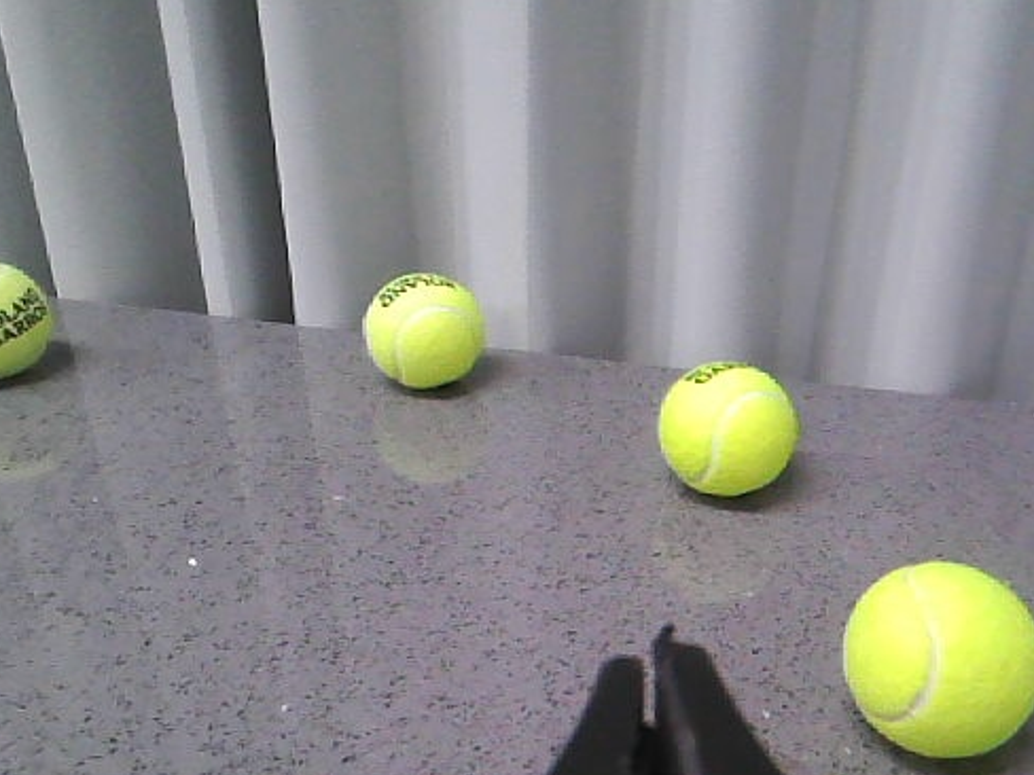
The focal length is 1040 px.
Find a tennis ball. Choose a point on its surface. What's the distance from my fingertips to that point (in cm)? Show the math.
Where the fingertips would meet: pixel (664, 729), depth ≈ 11.7 cm
Tennis ball: pixel (943, 653), depth ≈ 34.3 cm
Forward = object depth − fingertip depth = 34.3 − 11.7 = 22.6 cm
Right of the fingertips ≈ 9.8 cm
Down from the fingertips ≈ 3.7 cm
Total distance = √(forward² + right² + down²) = √(22.6² + 9.8² + 3.7²) = 24.9 cm
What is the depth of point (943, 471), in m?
0.558
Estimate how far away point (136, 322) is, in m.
0.690
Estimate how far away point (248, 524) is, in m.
0.485
